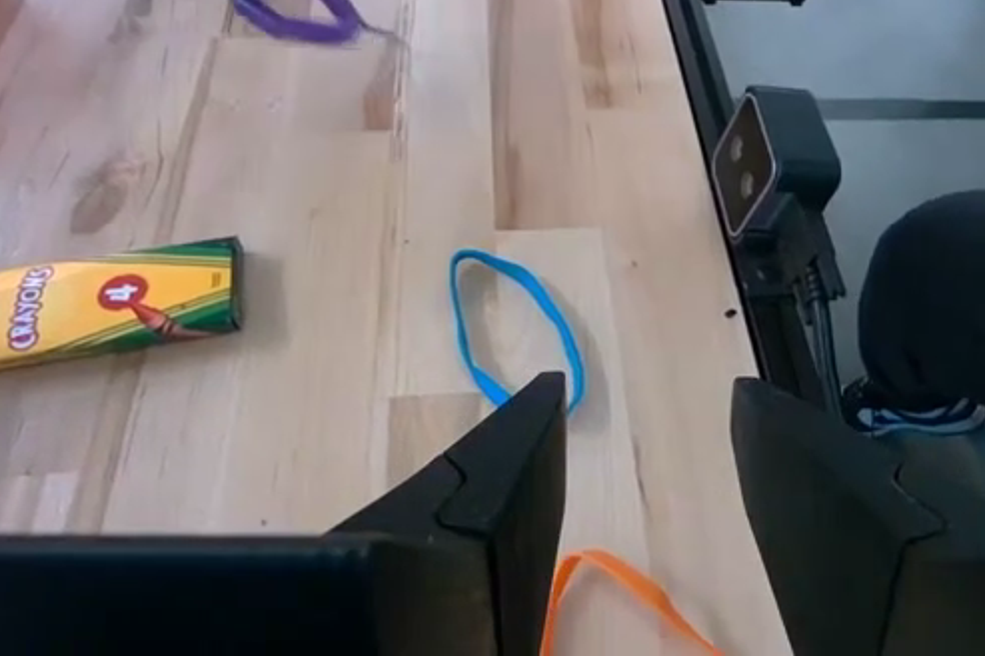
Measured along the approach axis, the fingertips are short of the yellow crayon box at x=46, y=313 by 0.103 m.
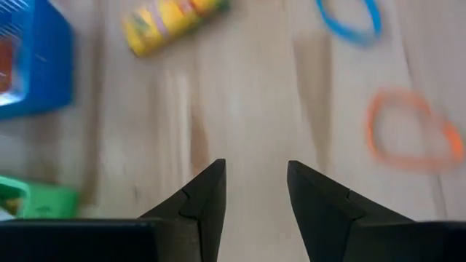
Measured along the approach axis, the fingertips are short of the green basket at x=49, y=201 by 0.058 m.
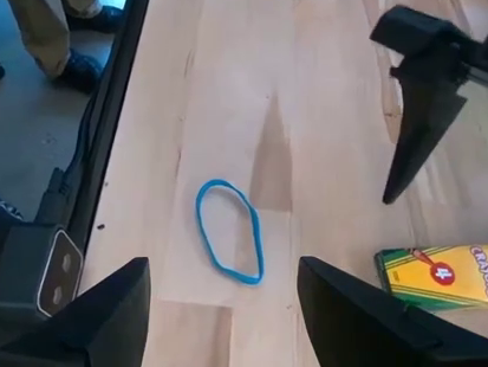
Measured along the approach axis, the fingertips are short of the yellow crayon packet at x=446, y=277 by 0.108 m.
